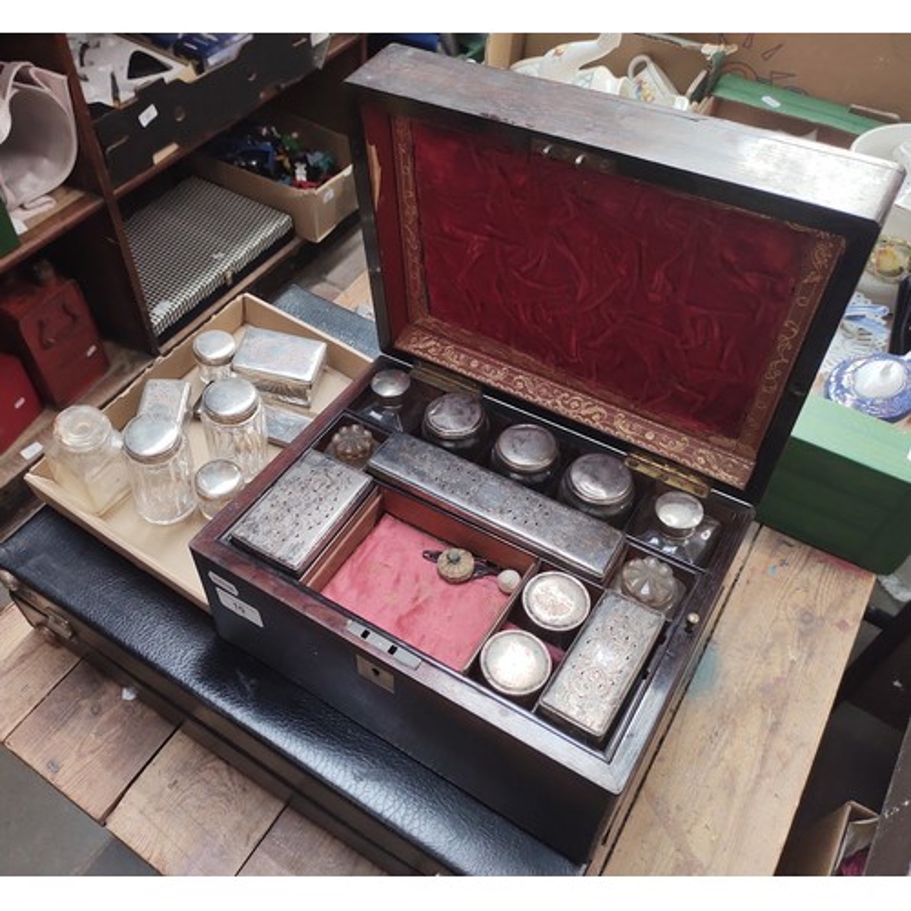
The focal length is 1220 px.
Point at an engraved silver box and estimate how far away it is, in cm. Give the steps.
Location: (602, 665)
Endpoints: (567, 726), (638, 603)
Span in the image = sqrt((638 - 567)**2 + (726 - 603)**2) = 142 px
Actual span ~ 7.6 cm
Depth = focal length * actual span / span in the image = 1220 * 7.6 / 142 = 65.3 cm
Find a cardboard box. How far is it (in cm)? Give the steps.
Location: (124, 407)
Endpoints: (106, 542), (296, 319)
Span in the image = sqrt((296 - 106)**2 + (542 - 319)**2) = 293 px
Actual span ~ 19.6 cm
Depth = focal length * actual span / span in the image = 1220 * 19.6 / 293 = 81.6 cm
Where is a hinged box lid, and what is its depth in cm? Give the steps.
Location: (611, 254)
Endpoints: (354, 155), (829, 336)
Span in the image = sqrt((829 - 354)**2 + (336 - 155)**2) = 508 px
Actual span ~ 28.9 cm
Depth = focal length * actual span / span in the image = 1220 * 28.9 / 508 = 69.4 cm
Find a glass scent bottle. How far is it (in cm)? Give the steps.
Location: (88, 458)
Endpoints: (71, 405), (106, 511)
Span in the image = sqrt((106 - 71)**2 + (511 - 405)**2) = 112 px
Actual span ~ 7.3 cm
Depth = focal length * actual span / span in the image = 1220 * 7.3 / 112 = 79.5 cm
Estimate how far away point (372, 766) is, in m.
0.73
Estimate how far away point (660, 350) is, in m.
0.73
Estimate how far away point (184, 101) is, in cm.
108.1
